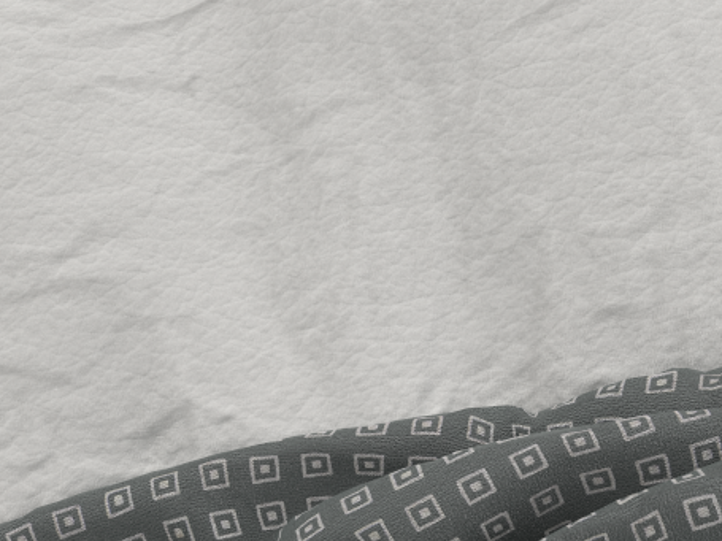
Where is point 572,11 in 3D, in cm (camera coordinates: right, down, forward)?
(10, -12, 64)

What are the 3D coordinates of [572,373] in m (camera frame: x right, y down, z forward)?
(0.09, 0.04, 0.60)

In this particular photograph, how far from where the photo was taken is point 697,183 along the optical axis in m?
0.60

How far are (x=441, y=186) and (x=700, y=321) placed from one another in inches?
5.3

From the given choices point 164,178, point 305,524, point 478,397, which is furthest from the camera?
point 164,178

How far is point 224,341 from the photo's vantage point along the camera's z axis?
2.09 feet

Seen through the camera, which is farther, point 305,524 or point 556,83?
point 556,83

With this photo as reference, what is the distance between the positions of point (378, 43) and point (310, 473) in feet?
0.67

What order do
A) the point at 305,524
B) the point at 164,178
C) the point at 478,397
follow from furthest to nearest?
the point at 164,178 → the point at 478,397 → the point at 305,524

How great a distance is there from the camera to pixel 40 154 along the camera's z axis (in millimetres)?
668

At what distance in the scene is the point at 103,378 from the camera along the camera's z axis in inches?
25.1

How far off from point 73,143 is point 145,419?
134 millimetres

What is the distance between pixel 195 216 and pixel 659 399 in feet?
0.76

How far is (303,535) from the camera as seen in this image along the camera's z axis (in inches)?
22.1

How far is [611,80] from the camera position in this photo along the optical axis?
0.62 metres

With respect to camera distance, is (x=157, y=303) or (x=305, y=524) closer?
(x=305, y=524)

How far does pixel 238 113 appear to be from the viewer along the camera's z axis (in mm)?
682

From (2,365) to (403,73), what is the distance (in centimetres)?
22

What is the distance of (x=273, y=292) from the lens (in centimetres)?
65

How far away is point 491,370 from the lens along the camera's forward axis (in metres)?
0.62

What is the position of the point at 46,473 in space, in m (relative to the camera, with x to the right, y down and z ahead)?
(-0.14, 0.09, 0.63)

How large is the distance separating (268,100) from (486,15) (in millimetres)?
110
